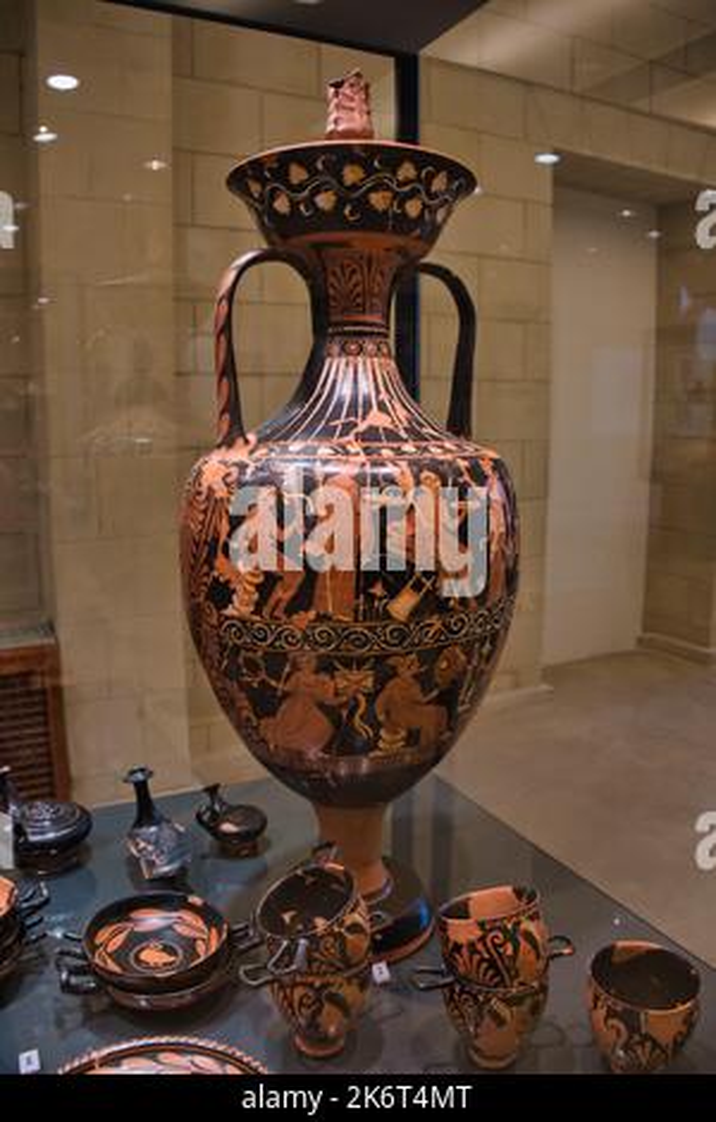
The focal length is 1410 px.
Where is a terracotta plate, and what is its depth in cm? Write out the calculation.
Pixel: (165, 1058)
Endpoints: (60, 1068), (256, 1061)
Apparent span = sqrt((256 - 60)**2 + (1068 - 1061)**2) = 196 px
Actual span ~ 15.1 cm
Depth = focal length * actual span / apparent span = 1410 * 15.1 / 196 = 108.6 cm
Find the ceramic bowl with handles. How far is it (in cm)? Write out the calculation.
Pixel: (497, 936)
Endpoints: (437, 925), (573, 951)
Apparent span = sqrt((573 - 437)**2 + (951 - 925)**2) = 138 px
Actual span ~ 11.0 cm
Depth = focal length * actual span / apparent span = 1410 * 11.0 / 138 = 112.4 cm
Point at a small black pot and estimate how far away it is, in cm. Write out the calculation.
Pixel: (232, 822)
Endpoints: (204, 791), (256, 848)
Apparent span = sqrt((256 - 204)**2 + (848 - 791)**2) = 77 px
Actual span ~ 8.0 cm
Depth = focal length * actual span / apparent span = 1410 * 8.0 / 77 = 146.5 cm
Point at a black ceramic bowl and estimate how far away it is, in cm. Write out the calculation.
Pixel: (153, 941)
Endpoints: (58, 956), (227, 934)
Apparent span = sqrt((227 - 58)**2 + (956 - 934)**2) = 170 px
Actual span ~ 14.8 cm
Depth = focal length * actual span / apparent span = 1410 * 14.8 / 170 = 122.8 cm
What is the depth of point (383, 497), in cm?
111.1
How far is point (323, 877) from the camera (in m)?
1.210
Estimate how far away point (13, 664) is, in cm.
171.9
